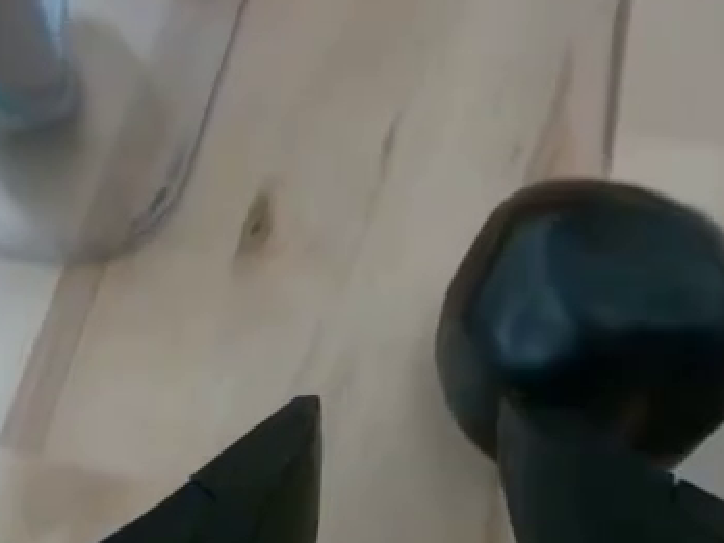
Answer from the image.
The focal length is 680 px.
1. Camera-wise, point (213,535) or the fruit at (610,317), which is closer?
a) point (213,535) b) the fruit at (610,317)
a)
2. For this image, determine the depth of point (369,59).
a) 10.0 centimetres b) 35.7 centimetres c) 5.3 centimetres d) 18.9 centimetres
d)
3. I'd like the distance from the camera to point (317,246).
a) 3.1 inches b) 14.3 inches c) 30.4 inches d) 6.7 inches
d)
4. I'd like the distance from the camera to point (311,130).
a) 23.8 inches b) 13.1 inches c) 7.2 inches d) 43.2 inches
c)
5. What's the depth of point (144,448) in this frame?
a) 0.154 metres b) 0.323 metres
a)
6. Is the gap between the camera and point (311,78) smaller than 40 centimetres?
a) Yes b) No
a)
